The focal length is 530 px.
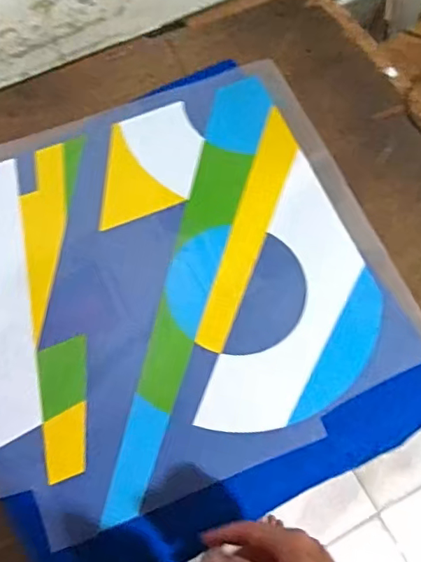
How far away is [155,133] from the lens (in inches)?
27.88

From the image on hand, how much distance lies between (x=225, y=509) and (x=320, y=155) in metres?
0.45

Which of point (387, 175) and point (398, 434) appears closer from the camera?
point (398, 434)

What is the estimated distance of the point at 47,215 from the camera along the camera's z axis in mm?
659

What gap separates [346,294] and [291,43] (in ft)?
1.22

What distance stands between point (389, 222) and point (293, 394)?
24.9 cm

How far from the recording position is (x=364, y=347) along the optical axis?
62.0 cm

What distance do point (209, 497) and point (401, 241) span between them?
0.38 m

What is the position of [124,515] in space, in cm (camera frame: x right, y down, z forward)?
(-8.8, 24.3, 53.0)

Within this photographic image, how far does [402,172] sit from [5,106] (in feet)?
1.74

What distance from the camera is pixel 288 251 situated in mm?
658

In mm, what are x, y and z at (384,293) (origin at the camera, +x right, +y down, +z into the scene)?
(202, 17, 643)

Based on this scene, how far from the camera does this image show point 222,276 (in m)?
0.64

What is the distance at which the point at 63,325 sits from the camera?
598 millimetres

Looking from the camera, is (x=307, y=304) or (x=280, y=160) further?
(x=280, y=160)

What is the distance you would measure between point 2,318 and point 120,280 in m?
0.14

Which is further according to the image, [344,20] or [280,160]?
[344,20]

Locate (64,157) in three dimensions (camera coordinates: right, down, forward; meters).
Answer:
(-0.188, -0.157, 0.689)

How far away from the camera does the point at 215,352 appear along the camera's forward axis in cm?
60.5

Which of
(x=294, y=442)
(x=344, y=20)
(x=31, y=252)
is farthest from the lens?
(x=344, y=20)

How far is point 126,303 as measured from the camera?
0.62 m

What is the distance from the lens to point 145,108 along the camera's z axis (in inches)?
28.38

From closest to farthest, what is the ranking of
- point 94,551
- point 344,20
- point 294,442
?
point 94,551 < point 294,442 < point 344,20
